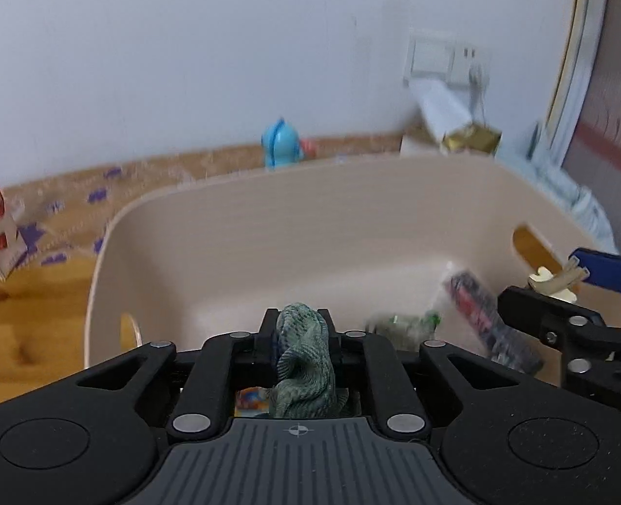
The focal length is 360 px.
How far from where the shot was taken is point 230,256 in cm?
26.3

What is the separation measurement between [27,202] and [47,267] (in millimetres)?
166

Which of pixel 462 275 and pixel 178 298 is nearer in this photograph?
pixel 178 298

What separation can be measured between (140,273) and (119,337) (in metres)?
0.061

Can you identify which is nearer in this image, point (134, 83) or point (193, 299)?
point (193, 299)

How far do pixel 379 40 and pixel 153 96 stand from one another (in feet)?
1.080

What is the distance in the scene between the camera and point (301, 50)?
441 mm

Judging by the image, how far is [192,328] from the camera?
27.5 centimetres

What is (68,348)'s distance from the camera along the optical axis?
0.249 meters

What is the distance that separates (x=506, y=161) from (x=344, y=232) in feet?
1.566

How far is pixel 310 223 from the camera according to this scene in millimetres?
271

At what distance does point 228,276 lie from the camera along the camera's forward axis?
27.5 cm

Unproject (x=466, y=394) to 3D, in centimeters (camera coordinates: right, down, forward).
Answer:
(3.3, 3.1, 6.9)

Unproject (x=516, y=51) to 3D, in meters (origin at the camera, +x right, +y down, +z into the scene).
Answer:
(0.383, -0.359, 0.513)

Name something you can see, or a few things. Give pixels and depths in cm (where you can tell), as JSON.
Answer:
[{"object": "crumpled green knitted scrunchie", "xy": [304, 370]}, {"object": "dark red-striped packet", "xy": [485, 310], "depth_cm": 28.1}, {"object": "blurred green packet", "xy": [403, 326], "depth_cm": 27.6}, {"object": "beige plastic tub", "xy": [348, 223], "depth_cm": 28.4}]

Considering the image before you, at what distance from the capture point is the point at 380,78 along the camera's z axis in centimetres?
49.8

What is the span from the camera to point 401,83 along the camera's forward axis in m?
0.511

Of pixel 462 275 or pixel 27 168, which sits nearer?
pixel 462 275
